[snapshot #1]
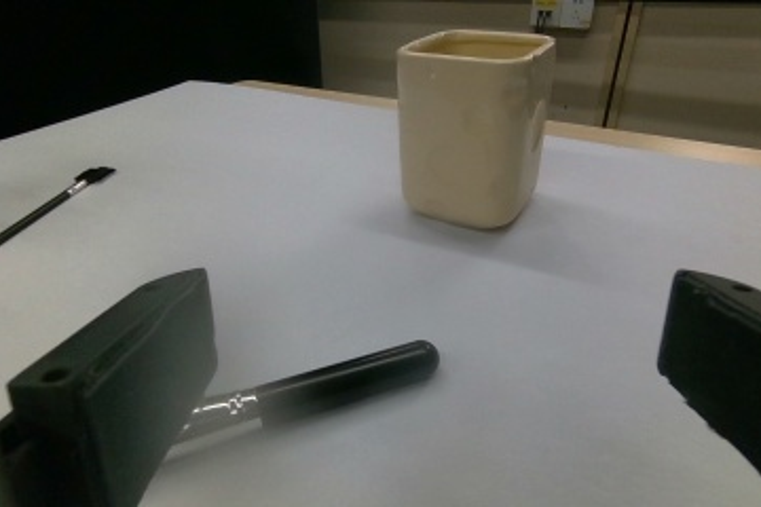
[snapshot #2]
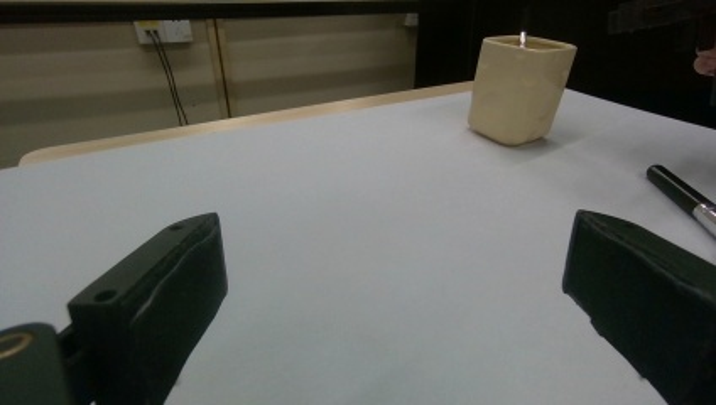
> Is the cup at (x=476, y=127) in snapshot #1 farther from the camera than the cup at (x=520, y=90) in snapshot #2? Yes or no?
No.
